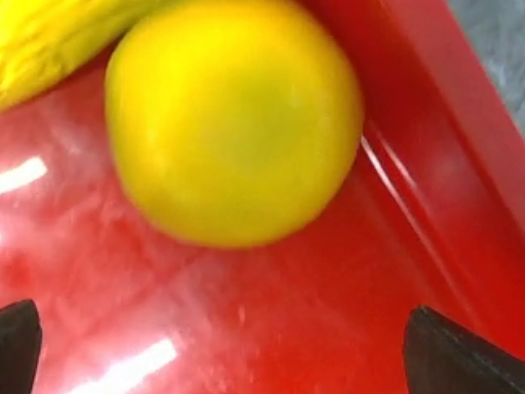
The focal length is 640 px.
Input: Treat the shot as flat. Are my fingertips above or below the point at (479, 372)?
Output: above
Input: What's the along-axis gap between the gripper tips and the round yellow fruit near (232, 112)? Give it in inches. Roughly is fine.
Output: 2
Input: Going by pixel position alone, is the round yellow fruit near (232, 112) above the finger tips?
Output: yes
